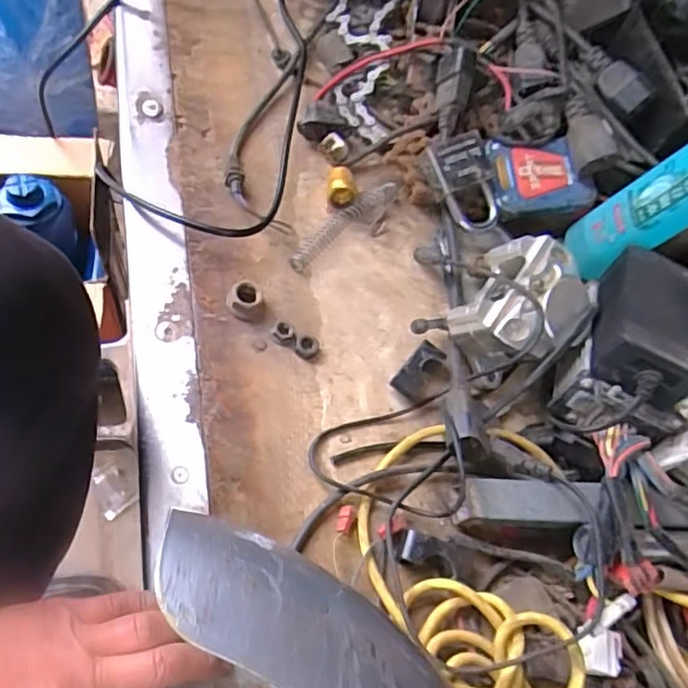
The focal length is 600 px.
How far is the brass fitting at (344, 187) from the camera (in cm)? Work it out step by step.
Endpoints: (342, 166), (342, 209)
Actual size ≈ 3.3 cm
Apparent size = 209 − 166 = 43 px
Distance = focal length × actual size ÷ apparent size = 600 × 3.3 ÷ 43 = 46.0 cm
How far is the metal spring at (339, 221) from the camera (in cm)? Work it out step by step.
Endpoints: (290, 262), (398, 191)
Actual size ≈ 9.8 cm
Apparent size = √((398 − 290)² + (262 − 191)²) = 129 px
Distance = focal length × actual size ÷ apparent size = 600 × 9.8 ÷ 129 = 45.6 cm
